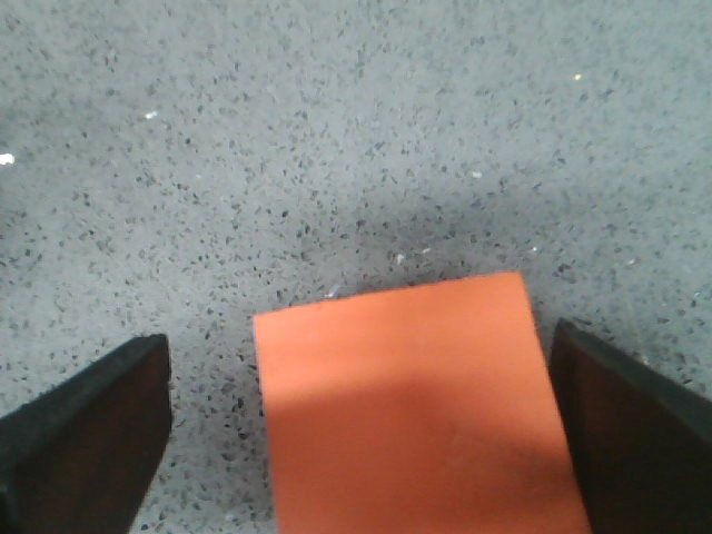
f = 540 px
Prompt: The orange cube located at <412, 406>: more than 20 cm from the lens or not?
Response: No

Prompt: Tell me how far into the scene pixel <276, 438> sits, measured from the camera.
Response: The distance from the camera to pixel <276, 438> comes out to 11 cm.

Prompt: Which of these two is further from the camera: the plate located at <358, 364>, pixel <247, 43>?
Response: I can't tell, because I don't see any plate.

